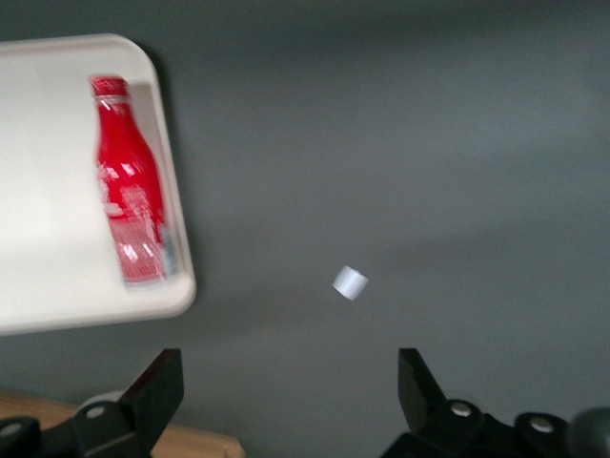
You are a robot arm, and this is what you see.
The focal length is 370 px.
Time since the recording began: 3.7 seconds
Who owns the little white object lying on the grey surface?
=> Can't tell from the photo
Work out how far the tray at (48, 239) is from the camera's viewpoint. No need to be exact. Spell it out.
=> thirty-seven centimetres
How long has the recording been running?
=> 3.7 seconds
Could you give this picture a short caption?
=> Red bottle on a pale tray
Is the coke bottle at (130, 191) farther from the camera than the small silvery cylinder at (350, 282), or is it the other way around?
=> the small silvery cylinder
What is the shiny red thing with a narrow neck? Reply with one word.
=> Bottle
